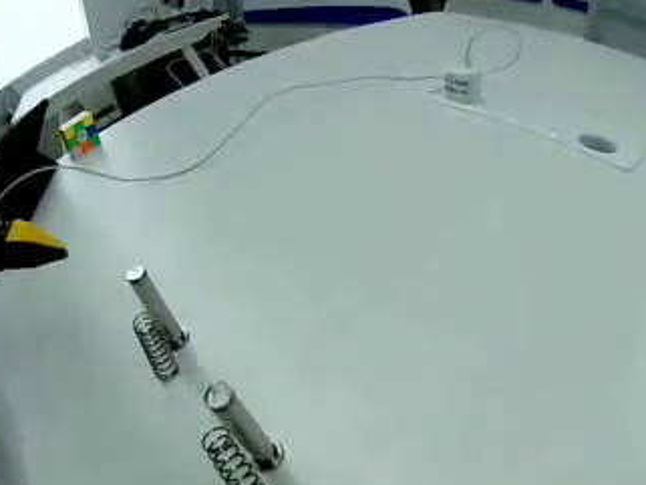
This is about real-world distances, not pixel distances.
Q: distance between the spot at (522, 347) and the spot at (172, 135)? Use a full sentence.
The distance of the spot at (522, 347) from the spot at (172, 135) is about 50.8 centimetres.
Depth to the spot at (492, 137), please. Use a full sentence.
The range from the camera to the spot at (492, 137) is 38.1 centimetres.
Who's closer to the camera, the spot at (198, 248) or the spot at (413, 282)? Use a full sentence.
The spot at (198, 248) and the spot at (413, 282) differ in depth, and the closer of them is the spot at (413, 282).
